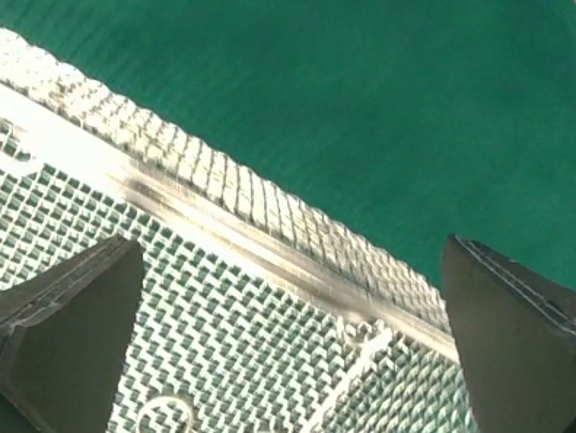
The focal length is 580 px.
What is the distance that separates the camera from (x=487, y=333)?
0.390 ft

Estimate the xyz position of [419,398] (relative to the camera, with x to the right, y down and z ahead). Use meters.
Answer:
(0.054, 0.075, 0.243)

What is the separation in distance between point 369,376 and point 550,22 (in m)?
0.16

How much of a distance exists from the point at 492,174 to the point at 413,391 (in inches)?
3.77

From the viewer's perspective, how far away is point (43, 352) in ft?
0.31

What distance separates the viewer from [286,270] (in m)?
0.16

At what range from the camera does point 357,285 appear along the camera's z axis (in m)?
0.17

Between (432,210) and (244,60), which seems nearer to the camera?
(244,60)

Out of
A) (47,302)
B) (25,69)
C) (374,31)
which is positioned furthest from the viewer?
(374,31)

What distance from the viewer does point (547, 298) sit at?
9.9 cm

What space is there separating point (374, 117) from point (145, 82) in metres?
0.09

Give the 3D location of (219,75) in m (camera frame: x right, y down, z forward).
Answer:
(-0.025, -0.051, 0.206)

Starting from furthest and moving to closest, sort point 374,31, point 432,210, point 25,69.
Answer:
point 432,210 > point 374,31 > point 25,69

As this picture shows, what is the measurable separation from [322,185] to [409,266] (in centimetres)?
5.1

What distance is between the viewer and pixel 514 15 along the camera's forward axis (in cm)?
20.5

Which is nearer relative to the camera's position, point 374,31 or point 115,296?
point 115,296

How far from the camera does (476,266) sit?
125 millimetres

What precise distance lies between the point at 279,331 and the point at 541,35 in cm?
15.5

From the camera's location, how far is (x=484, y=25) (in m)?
0.21

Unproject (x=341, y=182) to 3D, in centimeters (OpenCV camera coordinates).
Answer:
(2.1, -1.3, 22.4)

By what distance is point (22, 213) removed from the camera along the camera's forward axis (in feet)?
0.71

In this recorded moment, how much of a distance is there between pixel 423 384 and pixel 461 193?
8.1 cm

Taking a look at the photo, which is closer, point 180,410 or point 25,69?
point 25,69
